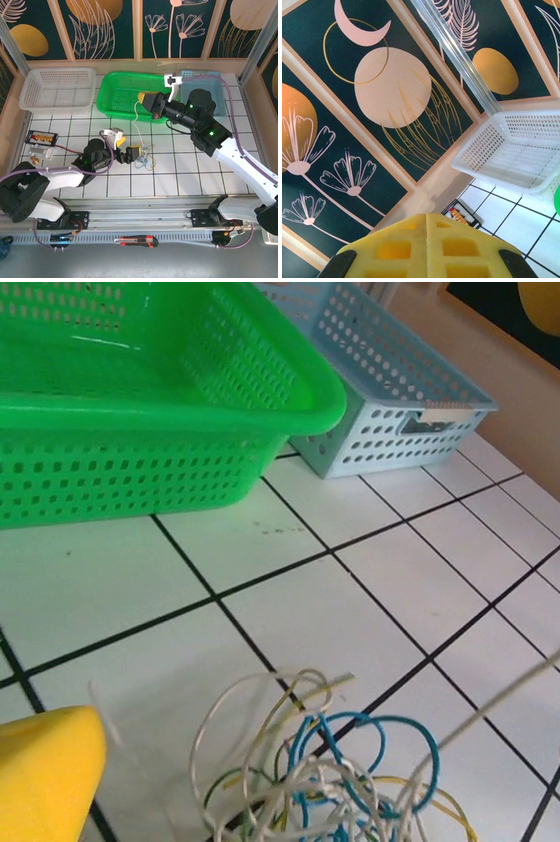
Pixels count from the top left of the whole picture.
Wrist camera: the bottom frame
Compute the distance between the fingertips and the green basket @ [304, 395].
9.6 inches.
